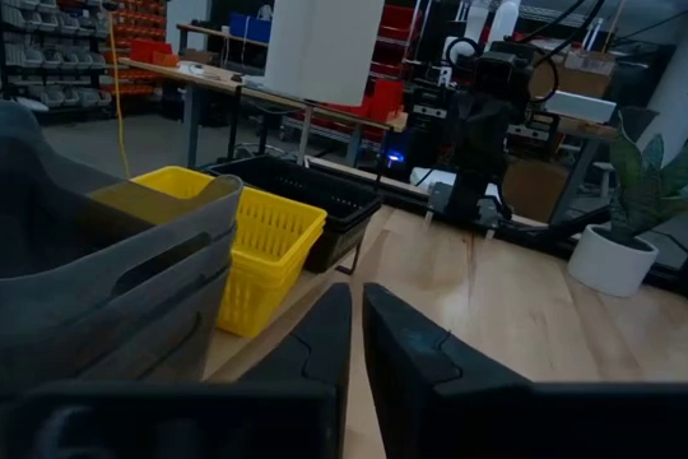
How far off is the basket at (278, 222) from the hand's fingertips?
A) 0.251 m B) 0.374 m
A
